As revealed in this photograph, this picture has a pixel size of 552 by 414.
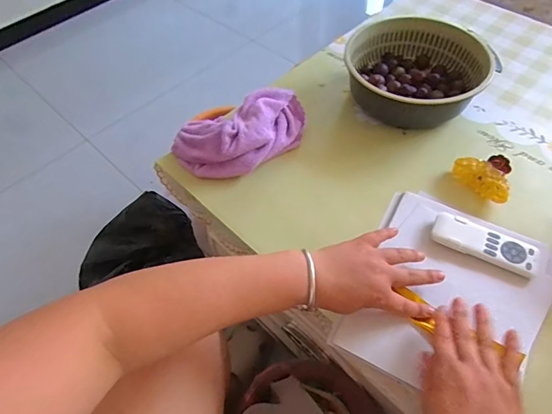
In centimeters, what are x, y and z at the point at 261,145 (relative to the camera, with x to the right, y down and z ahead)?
(-2.1, -9.1, 59.3)

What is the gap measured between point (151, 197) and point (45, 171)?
0.64m

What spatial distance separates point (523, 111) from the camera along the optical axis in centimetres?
67.3

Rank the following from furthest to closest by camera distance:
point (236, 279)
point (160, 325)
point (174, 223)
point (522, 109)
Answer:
1. point (174, 223)
2. point (522, 109)
3. point (236, 279)
4. point (160, 325)

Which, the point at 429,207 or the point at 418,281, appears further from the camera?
the point at 429,207

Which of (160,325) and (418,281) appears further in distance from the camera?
(418,281)

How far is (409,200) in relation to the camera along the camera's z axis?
566 mm

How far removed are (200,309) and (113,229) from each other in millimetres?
644

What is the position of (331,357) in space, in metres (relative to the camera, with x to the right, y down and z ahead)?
(0.099, 0.270, 0.713)

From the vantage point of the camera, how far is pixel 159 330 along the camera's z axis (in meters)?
0.35

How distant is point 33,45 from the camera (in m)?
1.73

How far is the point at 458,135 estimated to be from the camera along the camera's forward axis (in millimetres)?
636

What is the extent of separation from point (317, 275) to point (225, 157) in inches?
9.78

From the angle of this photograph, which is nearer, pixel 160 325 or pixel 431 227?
pixel 160 325

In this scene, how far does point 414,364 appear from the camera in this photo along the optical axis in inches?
17.59

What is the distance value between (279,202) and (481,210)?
0.921 feet

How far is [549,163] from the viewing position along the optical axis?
60.9cm

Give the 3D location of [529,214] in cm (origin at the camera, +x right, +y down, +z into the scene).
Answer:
(34.8, 1.0, 55.1)

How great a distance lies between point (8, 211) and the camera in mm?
1248

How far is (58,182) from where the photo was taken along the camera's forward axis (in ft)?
4.25

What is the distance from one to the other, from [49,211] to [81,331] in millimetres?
1150

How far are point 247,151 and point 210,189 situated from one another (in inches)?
3.16

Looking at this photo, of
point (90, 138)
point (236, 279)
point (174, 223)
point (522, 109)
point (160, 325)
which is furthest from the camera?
point (90, 138)
